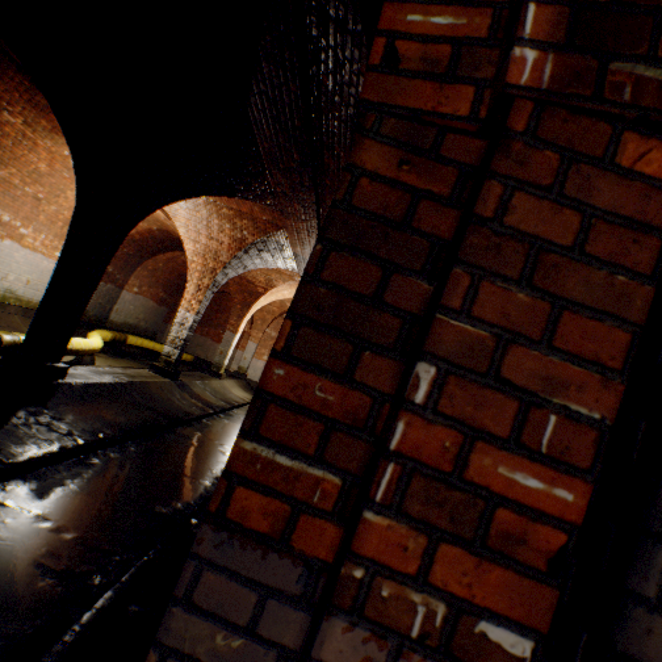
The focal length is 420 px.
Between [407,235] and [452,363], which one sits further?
[407,235]

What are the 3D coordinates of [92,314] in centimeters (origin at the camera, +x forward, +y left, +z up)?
(1517, 880, 62)

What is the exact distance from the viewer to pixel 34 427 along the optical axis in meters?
5.00

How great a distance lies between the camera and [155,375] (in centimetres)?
1070

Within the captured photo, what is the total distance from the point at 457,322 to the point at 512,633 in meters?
0.54

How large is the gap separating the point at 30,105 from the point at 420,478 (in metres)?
10.1

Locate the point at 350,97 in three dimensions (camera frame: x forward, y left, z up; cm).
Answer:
(417, -19, 232)

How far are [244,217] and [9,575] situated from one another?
817cm

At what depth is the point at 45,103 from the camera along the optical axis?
7298 mm

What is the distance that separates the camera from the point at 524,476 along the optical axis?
0.76 metres

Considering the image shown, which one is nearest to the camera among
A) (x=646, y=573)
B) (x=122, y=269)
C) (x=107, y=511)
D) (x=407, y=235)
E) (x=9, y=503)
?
(x=646, y=573)

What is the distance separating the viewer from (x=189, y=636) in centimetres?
87

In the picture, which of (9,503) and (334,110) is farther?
(334,110)

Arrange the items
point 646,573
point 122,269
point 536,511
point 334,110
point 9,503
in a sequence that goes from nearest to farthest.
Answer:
point 646,573
point 536,511
point 9,503
point 334,110
point 122,269

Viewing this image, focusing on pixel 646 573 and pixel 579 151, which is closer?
pixel 646 573

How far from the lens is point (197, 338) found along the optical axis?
21598mm

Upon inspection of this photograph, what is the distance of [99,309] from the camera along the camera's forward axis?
15.4 m

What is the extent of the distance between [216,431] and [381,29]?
932 cm

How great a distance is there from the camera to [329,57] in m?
3.88

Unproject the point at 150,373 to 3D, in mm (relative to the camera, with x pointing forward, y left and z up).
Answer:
(10574, 4617, -1083)

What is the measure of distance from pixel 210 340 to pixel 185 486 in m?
16.6

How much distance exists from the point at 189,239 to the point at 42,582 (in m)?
9.13

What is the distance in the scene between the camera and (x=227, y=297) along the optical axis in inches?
860
